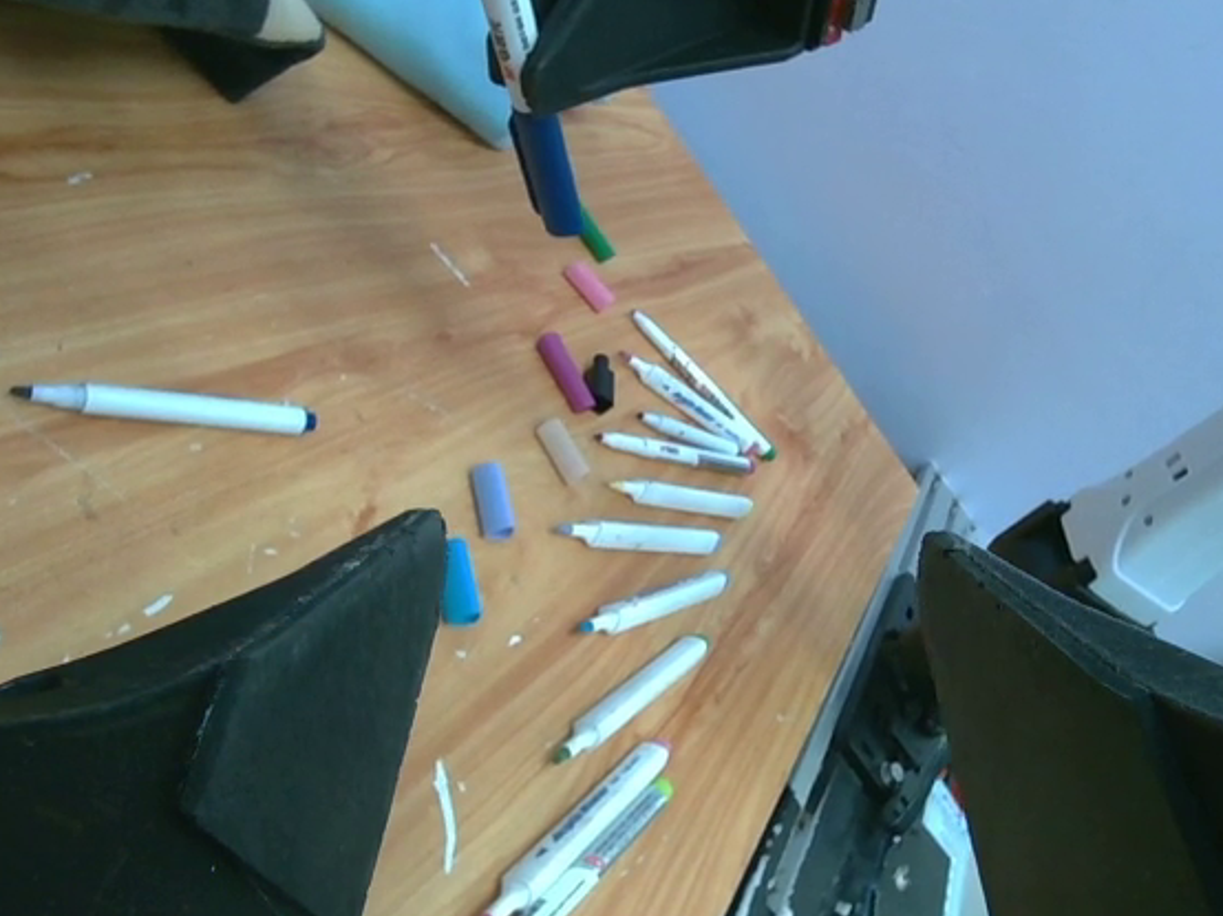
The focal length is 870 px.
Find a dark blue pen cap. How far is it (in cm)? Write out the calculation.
Pixel: (488, 484)
Edges: (486, 465), (500, 538)
Span in the image = sqrt((500 - 486)^2 + (538 - 465)^2) = 74 px
Physical span ≈ 3.1 cm
Depth = focal length * physical span / span in the image = 870 * 3.1 / 74 = 36.4 cm
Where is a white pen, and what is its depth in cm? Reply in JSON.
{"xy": [102, 400], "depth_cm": 24.8}
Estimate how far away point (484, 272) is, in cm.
43.0
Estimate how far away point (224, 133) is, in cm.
34.4
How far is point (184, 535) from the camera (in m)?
0.253
